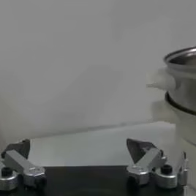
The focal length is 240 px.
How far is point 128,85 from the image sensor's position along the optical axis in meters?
0.71

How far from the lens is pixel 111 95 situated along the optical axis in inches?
28.19

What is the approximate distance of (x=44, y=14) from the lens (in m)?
0.65

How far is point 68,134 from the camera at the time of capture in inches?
28.30

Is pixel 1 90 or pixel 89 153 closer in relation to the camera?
pixel 89 153

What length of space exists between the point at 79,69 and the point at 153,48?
0.699 ft

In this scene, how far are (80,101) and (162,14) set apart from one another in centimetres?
33.1

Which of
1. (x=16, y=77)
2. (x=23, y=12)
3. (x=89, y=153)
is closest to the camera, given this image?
(x=89, y=153)

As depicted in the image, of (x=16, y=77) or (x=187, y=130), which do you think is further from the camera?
(x=16, y=77)

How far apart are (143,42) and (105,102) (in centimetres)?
20.1

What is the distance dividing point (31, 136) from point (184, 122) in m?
0.50

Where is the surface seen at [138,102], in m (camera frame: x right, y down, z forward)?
(0.115, 0.013, 0.724)

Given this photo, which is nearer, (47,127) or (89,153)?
(89,153)

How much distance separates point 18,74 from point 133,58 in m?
0.34

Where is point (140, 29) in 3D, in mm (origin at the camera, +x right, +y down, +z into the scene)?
(115, -187, 669)

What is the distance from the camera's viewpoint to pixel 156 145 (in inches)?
23.62

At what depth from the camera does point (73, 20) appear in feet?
2.15

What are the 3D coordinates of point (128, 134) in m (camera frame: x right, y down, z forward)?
(0.079, 0.098, 0.668)

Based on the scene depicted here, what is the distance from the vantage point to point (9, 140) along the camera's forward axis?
74.4 centimetres

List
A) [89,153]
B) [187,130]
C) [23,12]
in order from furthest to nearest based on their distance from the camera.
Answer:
[23,12], [89,153], [187,130]

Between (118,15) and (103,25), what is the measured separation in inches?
1.89

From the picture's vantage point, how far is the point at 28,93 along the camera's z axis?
70.6cm

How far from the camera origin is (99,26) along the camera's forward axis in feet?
2.18
